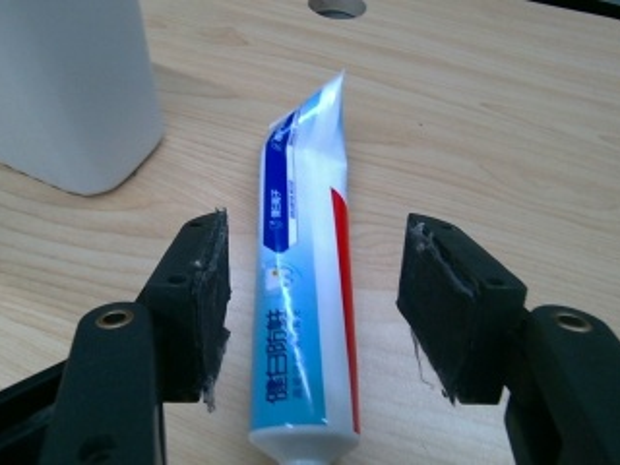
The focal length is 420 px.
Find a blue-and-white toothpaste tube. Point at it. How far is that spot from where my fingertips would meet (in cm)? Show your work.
Where the fingertips would meet: pixel (315, 256), depth ≈ 11.2 cm
Blue-and-white toothpaste tube: pixel (305, 369), depth ≈ 13.8 cm
Forward = object depth - fingertip depth = 13.8 - 11.2 = 2.6 cm
Right of the fingertips ≈ -0.1 cm
Down from the fingertips ≈ 3.8 cm
Distance = sqrt(forward^2 + right^2 + down^2) = sqrt(2.6^2 + (-0.1)^2 + 3.8^2) = 4.6 cm
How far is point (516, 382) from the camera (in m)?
0.072
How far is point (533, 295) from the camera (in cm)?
20.0
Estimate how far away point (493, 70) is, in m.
0.307
